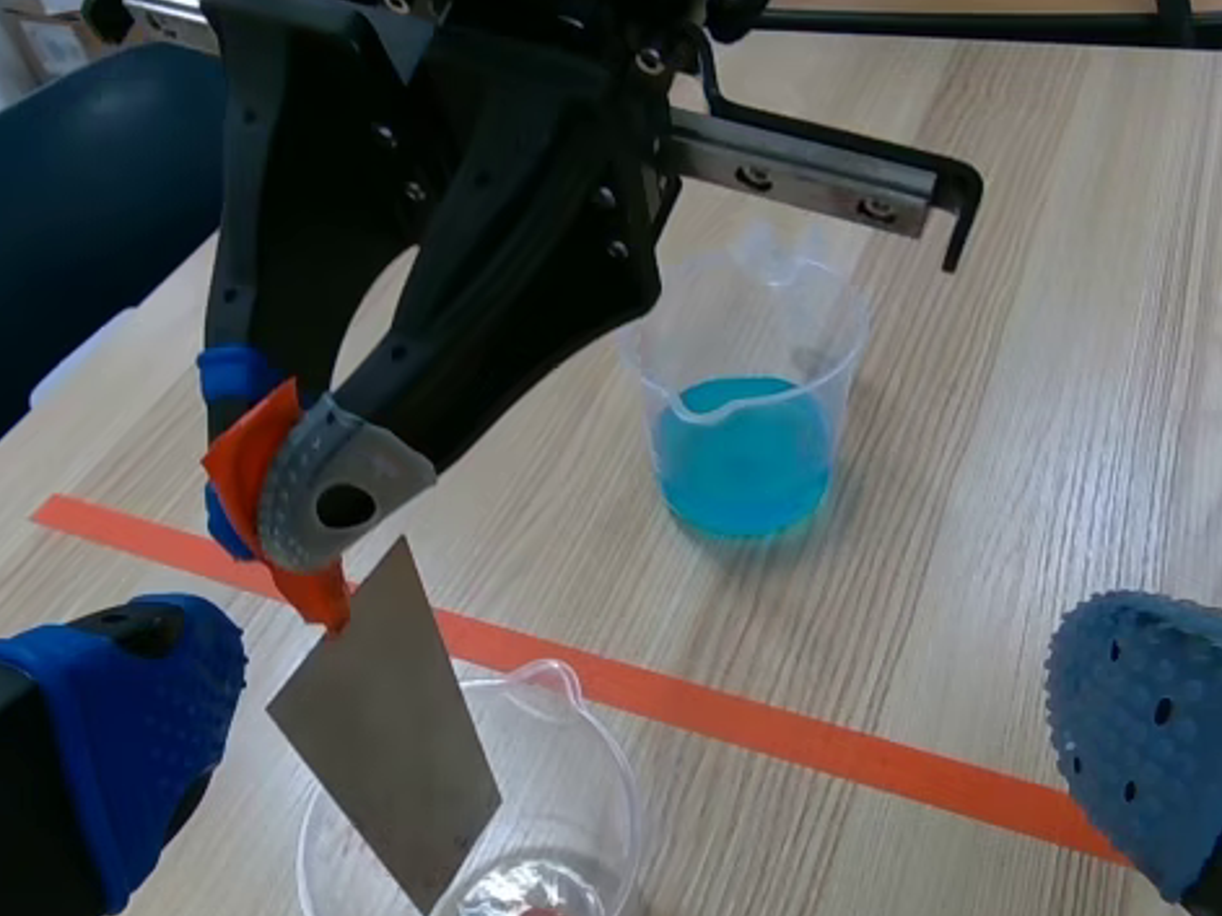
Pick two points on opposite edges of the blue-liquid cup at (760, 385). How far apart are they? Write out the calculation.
Real size ≈ 11.4 cm
Edge pixels: (724, 253), (797, 521)
Apparent size = √((797 − 724)² + (521 − 253)²) = 278 px
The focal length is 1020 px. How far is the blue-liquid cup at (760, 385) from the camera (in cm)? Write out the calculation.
Depth = focal length × real size ÷ apparent size = 1020 × 11.4 ÷ 278 = 41.8 cm
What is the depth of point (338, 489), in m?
0.152
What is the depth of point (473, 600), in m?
0.433
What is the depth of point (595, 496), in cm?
45.8
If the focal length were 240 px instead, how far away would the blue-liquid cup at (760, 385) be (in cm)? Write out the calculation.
Depth = focal length × real size ÷ apparent size = 240 × 11.4 ÷ 278 = 9.8 cm
